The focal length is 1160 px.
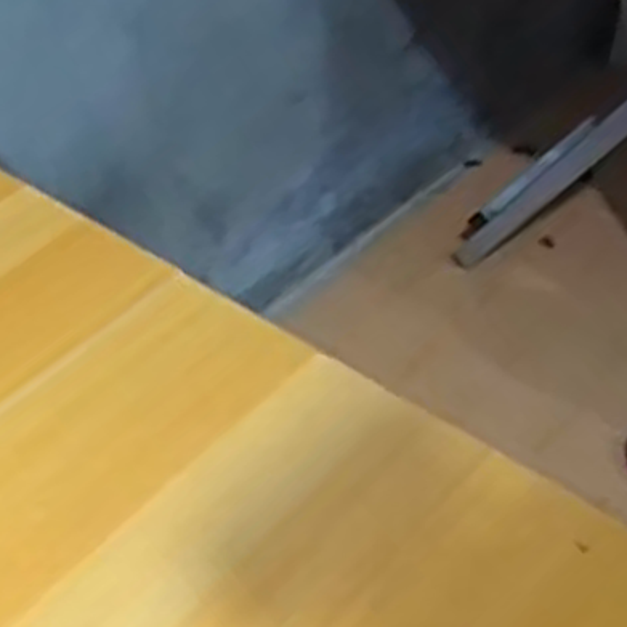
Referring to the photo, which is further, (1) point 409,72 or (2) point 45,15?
(1) point 409,72

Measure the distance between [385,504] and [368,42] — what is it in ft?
2.870

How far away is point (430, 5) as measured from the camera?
4.621 feet

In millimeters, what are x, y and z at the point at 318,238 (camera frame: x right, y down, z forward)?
(5, -86, 1322)

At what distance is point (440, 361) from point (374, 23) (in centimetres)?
38.7

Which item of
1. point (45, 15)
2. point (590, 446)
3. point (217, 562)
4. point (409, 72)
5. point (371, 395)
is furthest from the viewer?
point (409, 72)

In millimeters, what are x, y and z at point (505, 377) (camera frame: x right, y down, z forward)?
(216, 72, 1320)

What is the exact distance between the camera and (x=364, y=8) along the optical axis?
1259 millimetres

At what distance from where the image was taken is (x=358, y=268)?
140.6 centimetres

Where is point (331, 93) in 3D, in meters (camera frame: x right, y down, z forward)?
(0.019, -0.237, 1.254)

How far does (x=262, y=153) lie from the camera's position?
1163mm

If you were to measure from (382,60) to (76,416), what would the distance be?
0.913 metres

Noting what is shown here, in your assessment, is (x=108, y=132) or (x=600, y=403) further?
(x=600, y=403)

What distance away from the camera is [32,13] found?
84.7 centimetres

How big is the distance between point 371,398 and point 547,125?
3.395 feet

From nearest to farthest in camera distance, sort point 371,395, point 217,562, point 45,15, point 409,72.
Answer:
point 217,562 → point 371,395 → point 45,15 → point 409,72

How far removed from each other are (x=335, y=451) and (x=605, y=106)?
3.283 ft

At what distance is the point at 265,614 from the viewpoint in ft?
1.508

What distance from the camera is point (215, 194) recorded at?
1108mm

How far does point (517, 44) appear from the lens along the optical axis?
4.623 feet

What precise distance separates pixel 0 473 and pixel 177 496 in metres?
0.076

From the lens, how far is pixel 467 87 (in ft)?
4.959

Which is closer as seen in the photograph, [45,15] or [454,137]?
[45,15]
